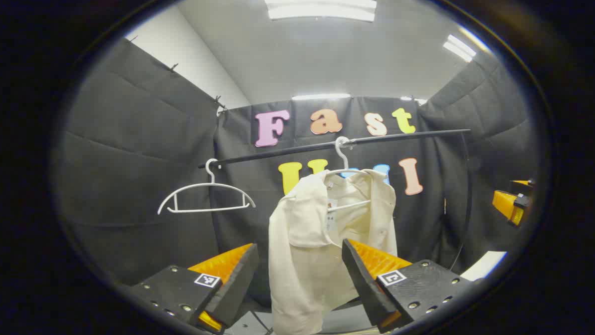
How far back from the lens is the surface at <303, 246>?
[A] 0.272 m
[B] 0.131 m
A
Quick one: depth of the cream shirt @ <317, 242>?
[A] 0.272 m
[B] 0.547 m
A
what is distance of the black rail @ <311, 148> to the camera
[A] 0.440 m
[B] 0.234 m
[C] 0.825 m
A
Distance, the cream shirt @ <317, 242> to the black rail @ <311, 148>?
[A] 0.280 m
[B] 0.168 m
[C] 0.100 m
A
